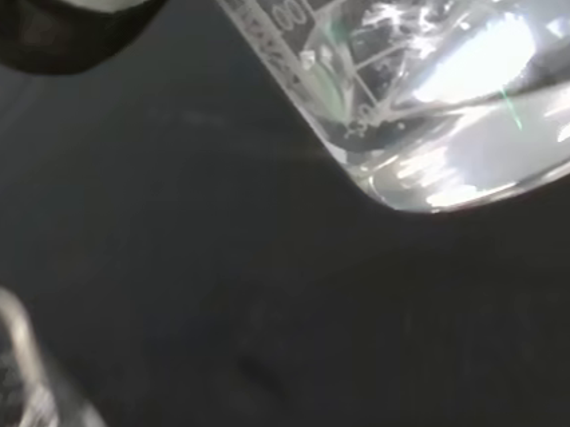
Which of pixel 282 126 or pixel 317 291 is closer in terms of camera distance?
pixel 317 291

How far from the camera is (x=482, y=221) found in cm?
32.5

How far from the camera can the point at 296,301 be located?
12.65 inches

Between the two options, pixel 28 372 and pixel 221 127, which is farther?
pixel 221 127

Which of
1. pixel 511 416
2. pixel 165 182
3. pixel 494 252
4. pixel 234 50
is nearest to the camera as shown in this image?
pixel 511 416

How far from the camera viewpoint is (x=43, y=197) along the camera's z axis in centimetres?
43.4

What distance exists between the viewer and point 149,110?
1.548 feet

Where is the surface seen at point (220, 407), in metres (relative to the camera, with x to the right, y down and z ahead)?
(-0.023, 0.070, 0.293)

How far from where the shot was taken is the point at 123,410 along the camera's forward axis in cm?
30.5

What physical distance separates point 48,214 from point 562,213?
0.819ft

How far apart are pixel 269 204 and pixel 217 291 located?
2.15 inches

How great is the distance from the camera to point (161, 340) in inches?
12.86

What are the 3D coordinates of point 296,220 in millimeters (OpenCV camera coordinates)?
(5, 3, 359)

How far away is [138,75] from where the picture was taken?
0.511m

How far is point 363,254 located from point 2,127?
0.948 ft

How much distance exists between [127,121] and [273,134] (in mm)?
102

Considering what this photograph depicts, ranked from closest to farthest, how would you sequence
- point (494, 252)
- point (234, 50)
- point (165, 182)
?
point (494, 252)
point (165, 182)
point (234, 50)

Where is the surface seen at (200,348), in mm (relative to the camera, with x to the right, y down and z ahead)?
(-33, 53, 317)

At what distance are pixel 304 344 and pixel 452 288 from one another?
58 millimetres

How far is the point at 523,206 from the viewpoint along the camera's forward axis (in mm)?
325

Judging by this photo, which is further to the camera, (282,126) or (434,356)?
(282,126)

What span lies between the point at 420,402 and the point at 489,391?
22 mm

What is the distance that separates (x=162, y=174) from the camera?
417mm
